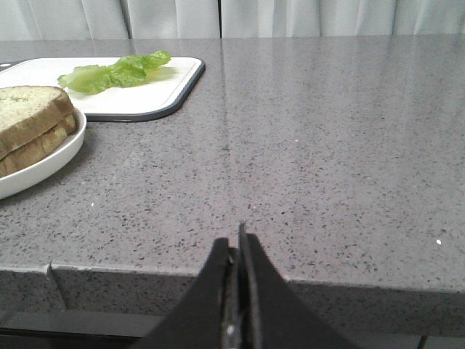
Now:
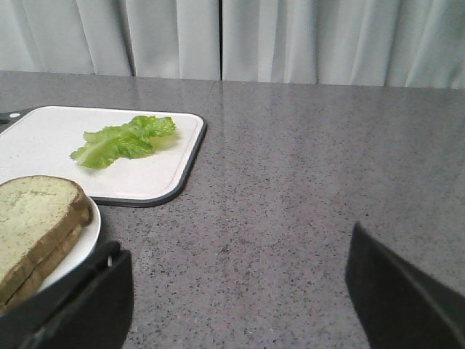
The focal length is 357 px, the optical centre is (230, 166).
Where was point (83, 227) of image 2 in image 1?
[68, 134]
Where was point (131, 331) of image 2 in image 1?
[117, 211]
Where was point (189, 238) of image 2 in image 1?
[186, 142]
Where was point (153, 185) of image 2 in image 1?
[147, 104]
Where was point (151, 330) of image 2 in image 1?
[140, 209]
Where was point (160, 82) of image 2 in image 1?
[157, 41]
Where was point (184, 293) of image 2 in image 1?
[179, 180]
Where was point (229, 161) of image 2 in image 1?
[230, 88]
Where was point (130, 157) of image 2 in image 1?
[122, 86]
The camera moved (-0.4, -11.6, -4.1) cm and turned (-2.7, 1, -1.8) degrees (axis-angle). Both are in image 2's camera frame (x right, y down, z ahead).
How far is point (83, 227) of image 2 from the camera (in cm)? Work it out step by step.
Match in image 1: (68, 134)
Lens distortion: small
With the camera's turn undone = (68, 134) rotated by (2.7, -1, 1.8) degrees = (61, 111)
Shift in y = 111 - 227 = -116 px
Pixels from centre = 111 - 166 = -55 px
Depth = (focal length * move down - pixels from centre * move ahead) / shift = (357 * (-11.6) - (-55) * (-4.1)) / (-116) = (-4141.2 - 225.5) / (-116) = -4366.7 / (-116) = 37.6 cm
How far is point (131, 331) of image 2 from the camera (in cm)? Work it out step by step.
Match in image 1: (117, 211)
Lens distortion: small
With the camera's turn undone = (117, 211) rotated by (2.7, -1, 1.8) degrees = (110, 191)
Shift in y = 191 - 331 = -140 px
Pixels from centre = 191 - 166 = 25 px
Depth = (focal length * move down - pixels from centre * move ahead) / shift = (357 * (-11.6) - 25 * (-4.1)) / (-140) = (-4141.2 - (-102.5)) / (-140) = -4038.7 / (-140) = 28.8 cm
